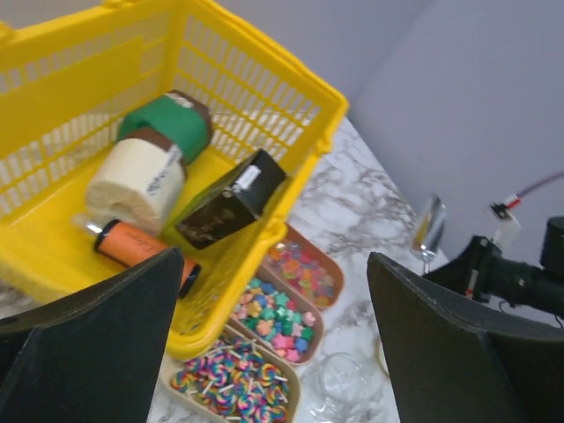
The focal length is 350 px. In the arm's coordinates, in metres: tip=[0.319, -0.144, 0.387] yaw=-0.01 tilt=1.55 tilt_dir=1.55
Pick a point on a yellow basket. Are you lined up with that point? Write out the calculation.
Yellow basket: pixel (75, 70)
Going straight down, the gripper lands at: (196, 346)
Gap right in the image ~ -0.184 m
Gap up in the image ~ 0.310 m
Image right, in the arm's axes = (cos(yaw), sin(yaw)) = (cos(-0.01), sin(-0.01)) = (1.000, -0.010)
Image up, in the arm's axes = (-sin(yaw), cos(yaw)) = (0.010, 1.000)
Move = gap right * image right + gap up * image up = -0.184 * (1.000, -0.010) + 0.310 * (0.010, 1.000) = (-0.181, 0.312) m
Target = tip + move = (0.319, -0.144) + (-0.181, 0.312) = (0.138, 0.168) m
Length of the move = sqrt((-0.181)**2 + 0.312**2) = 0.361 m
Lined up (within 0.02 m)? 0.361 >= 0.02, so no
